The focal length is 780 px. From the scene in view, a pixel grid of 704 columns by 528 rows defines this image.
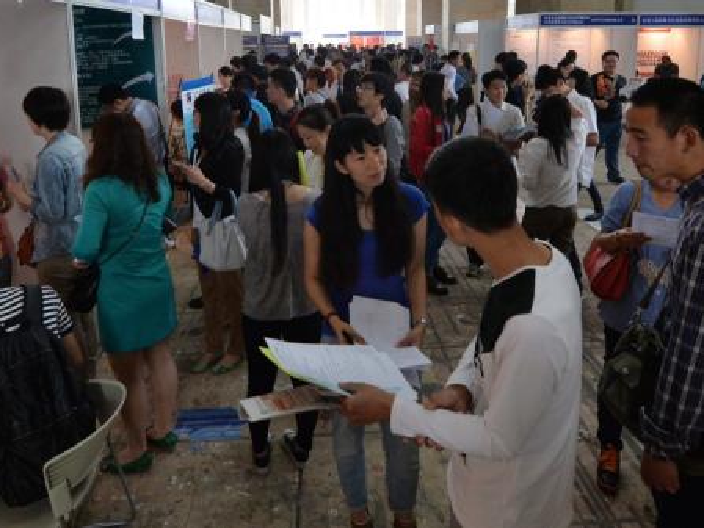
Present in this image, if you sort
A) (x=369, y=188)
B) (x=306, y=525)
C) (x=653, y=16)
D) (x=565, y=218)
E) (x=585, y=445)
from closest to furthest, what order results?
(x=369, y=188), (x=306, y=525), (x=585, y=445), (x=565, y=218), (x=653, y=16)

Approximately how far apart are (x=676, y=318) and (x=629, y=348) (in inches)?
7.9

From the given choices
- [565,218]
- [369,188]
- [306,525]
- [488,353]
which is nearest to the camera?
[488,353]

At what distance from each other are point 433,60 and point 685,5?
6323 mm

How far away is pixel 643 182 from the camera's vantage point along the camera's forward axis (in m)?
2.90

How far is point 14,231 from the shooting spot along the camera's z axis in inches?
174

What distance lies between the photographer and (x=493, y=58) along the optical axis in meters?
15.6

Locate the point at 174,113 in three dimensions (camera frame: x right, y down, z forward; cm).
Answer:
(-147, -125, 651)

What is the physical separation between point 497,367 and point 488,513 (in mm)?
384

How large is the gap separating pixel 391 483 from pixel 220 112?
241 cm

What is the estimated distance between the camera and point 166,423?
3.69 m

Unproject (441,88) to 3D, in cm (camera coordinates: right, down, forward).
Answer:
(67, -131, 582)

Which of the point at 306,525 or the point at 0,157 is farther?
the point at 0,157

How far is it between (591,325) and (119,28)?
168 inches

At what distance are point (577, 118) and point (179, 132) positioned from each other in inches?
126

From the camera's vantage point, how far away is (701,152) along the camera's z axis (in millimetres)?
1725

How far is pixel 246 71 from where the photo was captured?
29.7 ft

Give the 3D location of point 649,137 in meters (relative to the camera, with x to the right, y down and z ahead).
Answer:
(0.67, -0.29, 1.76)

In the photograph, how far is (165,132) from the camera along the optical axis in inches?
268

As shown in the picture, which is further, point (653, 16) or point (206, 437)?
point (653, 16)

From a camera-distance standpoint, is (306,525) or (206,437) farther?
(206,437)

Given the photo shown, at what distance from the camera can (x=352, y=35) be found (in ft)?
142

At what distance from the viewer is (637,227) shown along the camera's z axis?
2.70 metres
